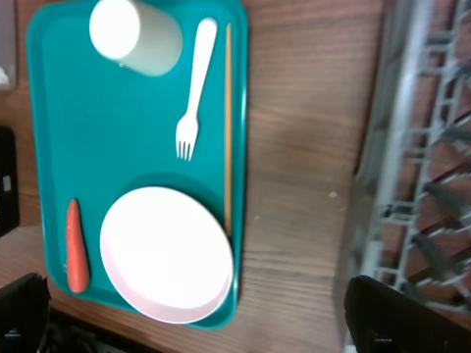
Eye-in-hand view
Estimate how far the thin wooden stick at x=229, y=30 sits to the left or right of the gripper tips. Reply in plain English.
3.3 cm to the right or so.
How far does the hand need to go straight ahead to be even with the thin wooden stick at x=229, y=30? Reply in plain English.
30.0 cm forward.
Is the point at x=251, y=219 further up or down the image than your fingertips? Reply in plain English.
In the image, the point at x=251, y=219 appears further up.
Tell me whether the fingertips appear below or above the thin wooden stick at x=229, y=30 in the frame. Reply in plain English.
The fingertips appear below the thin wooden stick at x=229, y=30 in the frame.
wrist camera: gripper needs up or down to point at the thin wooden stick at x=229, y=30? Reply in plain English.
Go up.
